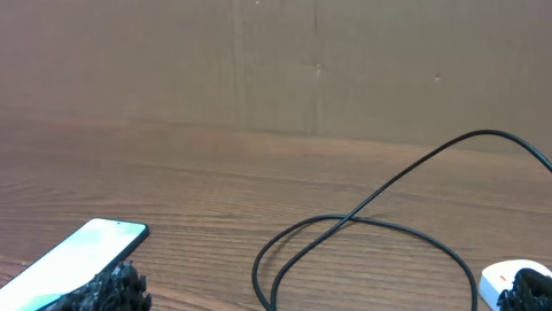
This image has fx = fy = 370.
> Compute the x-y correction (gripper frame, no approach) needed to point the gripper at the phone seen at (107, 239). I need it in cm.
left 23.7 centimeters, down 17.5 centimeters
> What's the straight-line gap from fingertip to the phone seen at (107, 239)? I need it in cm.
approx. 38.0 centimeters
